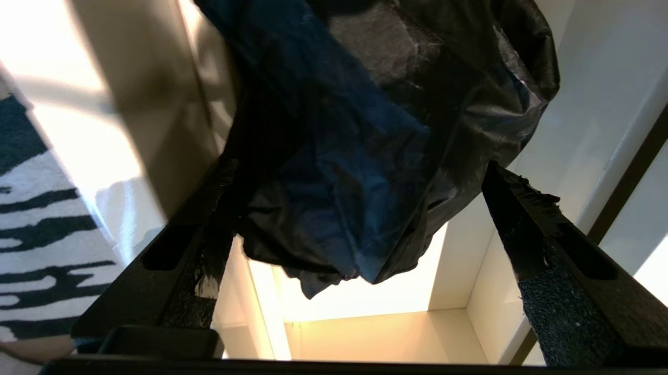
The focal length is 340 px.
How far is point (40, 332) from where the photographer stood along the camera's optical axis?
75.9cm

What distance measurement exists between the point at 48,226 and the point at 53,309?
0.817 ft

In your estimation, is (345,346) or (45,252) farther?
(45,252)

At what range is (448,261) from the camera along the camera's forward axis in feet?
1.006

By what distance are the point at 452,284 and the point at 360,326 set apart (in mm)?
102

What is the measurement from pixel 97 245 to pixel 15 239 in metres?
0.132

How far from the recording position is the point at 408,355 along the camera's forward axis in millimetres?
328

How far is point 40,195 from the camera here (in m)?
0.557

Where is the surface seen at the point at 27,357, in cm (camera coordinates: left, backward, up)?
(74.0, -79.9, -40.4)

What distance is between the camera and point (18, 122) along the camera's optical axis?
1.585ft

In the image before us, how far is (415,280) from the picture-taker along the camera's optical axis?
1.059 ft

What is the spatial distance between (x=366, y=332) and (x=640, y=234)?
10.45 inches

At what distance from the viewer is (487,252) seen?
305 mm

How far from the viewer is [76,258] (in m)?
0.647

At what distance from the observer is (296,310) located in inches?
13.37

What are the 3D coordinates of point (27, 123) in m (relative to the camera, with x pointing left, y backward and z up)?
(0.452, -0.487, 0.096)

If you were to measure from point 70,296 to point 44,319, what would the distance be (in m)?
0.103

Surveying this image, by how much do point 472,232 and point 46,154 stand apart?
0.621 metres

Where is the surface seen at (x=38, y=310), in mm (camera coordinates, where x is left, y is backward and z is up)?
(642, -716, -263)
